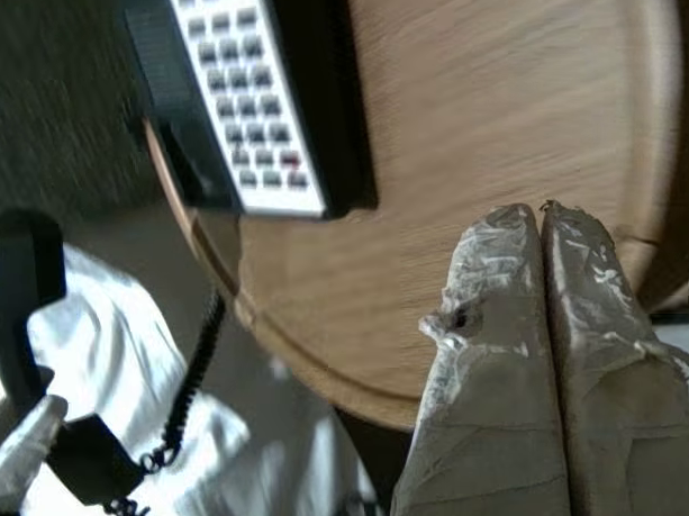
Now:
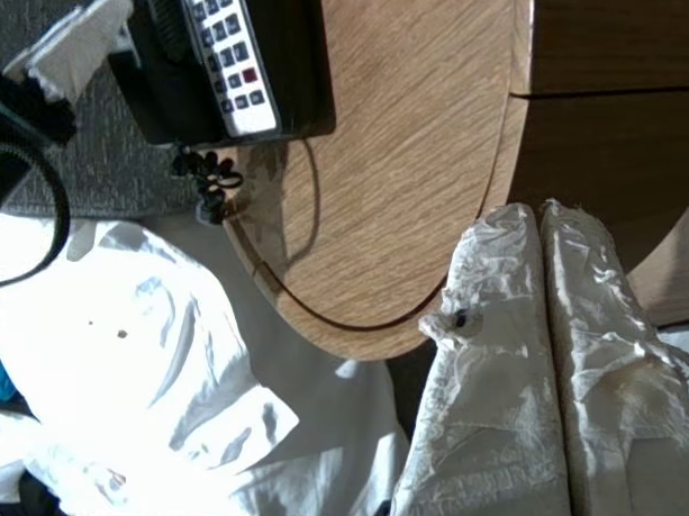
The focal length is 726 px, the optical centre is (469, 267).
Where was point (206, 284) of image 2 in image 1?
[134, 296]
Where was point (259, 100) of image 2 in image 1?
[299, 184]
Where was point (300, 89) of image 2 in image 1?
[348, 175]
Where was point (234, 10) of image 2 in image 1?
[274, 95]
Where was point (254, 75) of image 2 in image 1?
[297, 161]
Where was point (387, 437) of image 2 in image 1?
[325, 425]
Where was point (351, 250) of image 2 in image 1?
[390, 324]
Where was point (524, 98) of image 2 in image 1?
[639, 238]
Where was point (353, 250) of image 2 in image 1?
[393, 325]
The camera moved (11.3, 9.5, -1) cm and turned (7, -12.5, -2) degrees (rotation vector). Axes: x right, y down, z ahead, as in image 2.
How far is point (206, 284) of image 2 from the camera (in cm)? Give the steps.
Match in image 1: (134, 296)
Lens distortion: small
Corrected for the turn = (134, 296) rotated by (-7, 12.5, 2) degrees = (306, 372)
Disparity in x = 306 - 206 = 100 px
Pixels from centre = 306 - 469 = -163 px
Depth = (focal length * move right - pixels from centre * move ahead) / disparity = (726 * 11.3 - (-163) * (-1)) / 100 = (8203.8 - 163) / 100 = 8040.8 / 100 = 80.4 cm
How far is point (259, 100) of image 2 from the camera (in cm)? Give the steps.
Match in image 1: (299, 184)
Lens distortion: small
Corrected for the turn = (299, 184) rotated by (-7, 12.5, 2) degrees = (462, 271)
Disparity in x = 462 - 259 = 203 px
Pixels from centre = 462 - 469 = -7 px
Depth = (focal length * move right - pixels from centre * move ahead) / disparity = (726 * 11.3 - (-7) * (-1)) / 203 = (8203.8 - 7) / 203 = 8196.8 / 203 = 40.4 cm
